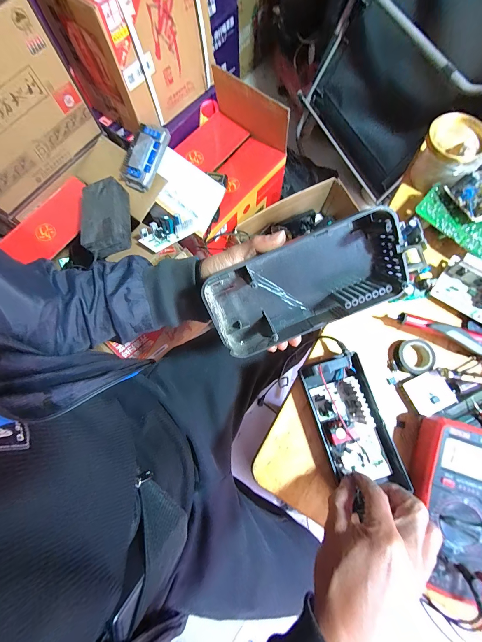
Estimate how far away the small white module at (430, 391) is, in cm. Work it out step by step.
Edge pixels: (404, 404), (447, 382)
Real size: about 6.5 cm
Size in the image = sqrt((447 - 404)^2 + (404 - 382)^2) = 48 px
Focal length: about 270 px
Depth = focal length * real size / size in the image = 270 * 6.5 / 48 = 36.6 cm
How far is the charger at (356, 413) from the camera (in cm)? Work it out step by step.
Edge pixels: (349, 351), (408, 490)
Real size: about 19.5 cm
Size in the image = sqrt((408 - 349)^2 + (490 - 351)^2) = 151 px
Depth = focal length * real size / size in the image = 270 * 19.5 / 151 = 34.9 cm
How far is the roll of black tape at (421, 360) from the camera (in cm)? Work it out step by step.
Edge pixels: (392, 357), (435, 357)
Real size: about 6.2 cm
Size in the image = 435 - 392 = 43 px
Depth = focal length * real size / size in the image = 270 * 6.2 / 43 = 38.9 cm
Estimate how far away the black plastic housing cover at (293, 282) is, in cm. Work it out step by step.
Edge pixels: (213, 325), (403, 244)
Real size: about 23.1 cm
Size in the image = sqrt((403 - 213)^2 + (325 - 244)^2) = 207 px
Depth = focal length * real size / size in the image = 270 * 23.1 / 207 = 30.1 cm
